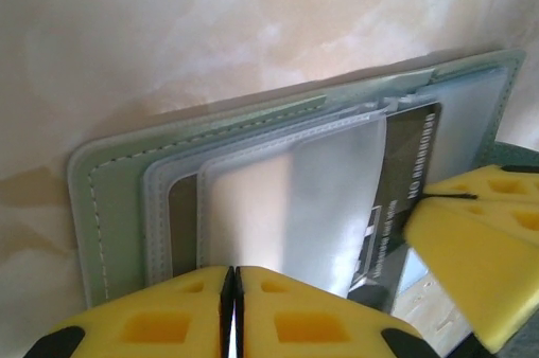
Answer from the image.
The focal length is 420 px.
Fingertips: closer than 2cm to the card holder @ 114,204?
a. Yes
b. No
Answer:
b
